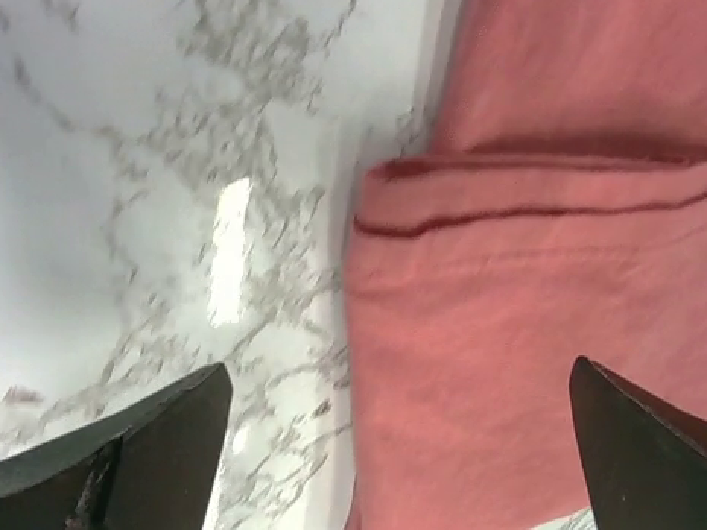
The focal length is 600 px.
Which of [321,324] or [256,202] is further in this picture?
[321,324]

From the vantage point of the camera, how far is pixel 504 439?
226 millimetres

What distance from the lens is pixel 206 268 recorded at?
165 mm

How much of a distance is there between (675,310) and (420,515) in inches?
5.26

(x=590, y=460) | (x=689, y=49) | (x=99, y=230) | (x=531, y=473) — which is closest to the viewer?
(x=590, y=460)

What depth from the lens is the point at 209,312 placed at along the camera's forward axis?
0.172 meters

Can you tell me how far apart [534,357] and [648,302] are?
2.07 inches

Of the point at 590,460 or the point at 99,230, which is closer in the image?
the point at 590,460

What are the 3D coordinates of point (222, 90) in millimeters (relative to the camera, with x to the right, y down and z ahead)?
(-30, -41, 144)

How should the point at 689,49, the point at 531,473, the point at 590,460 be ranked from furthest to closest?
1. the point at 531,473
2. the point at 689,49
3. the point at 590,460

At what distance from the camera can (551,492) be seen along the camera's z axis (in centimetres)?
24.8

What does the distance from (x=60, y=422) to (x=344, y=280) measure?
0.089 m

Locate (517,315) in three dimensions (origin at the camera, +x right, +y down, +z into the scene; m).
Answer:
(0.056, 0.017, 0.200)

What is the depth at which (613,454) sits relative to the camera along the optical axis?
0.113 metres

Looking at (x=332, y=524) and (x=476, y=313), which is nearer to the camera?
(x=476, y=313)

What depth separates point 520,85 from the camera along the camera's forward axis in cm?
16.2

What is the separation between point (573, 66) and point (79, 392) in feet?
0.541

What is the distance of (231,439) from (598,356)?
0.139 m

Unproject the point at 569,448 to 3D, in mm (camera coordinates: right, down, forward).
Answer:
(90, 77, 239)

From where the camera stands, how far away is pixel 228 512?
0.218 meters

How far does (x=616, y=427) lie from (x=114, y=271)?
12.4 centimetres

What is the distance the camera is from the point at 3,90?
0.127m

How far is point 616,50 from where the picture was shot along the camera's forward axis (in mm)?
167
